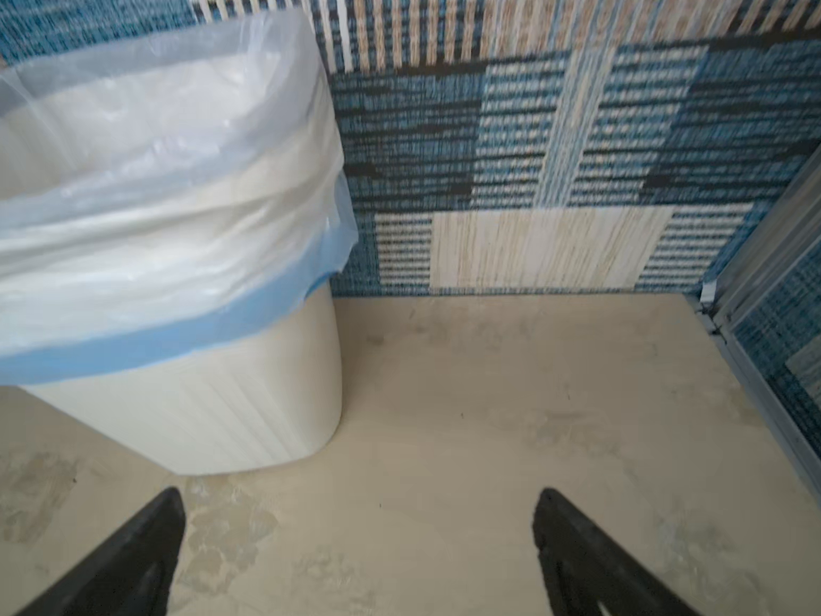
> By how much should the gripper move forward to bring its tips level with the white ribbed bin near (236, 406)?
135 millimetres
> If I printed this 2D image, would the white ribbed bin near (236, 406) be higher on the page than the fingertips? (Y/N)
Y
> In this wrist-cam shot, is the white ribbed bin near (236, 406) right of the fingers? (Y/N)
N
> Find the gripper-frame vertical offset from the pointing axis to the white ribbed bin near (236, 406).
down by 78 millimetres
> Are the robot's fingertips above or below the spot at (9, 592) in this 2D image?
above
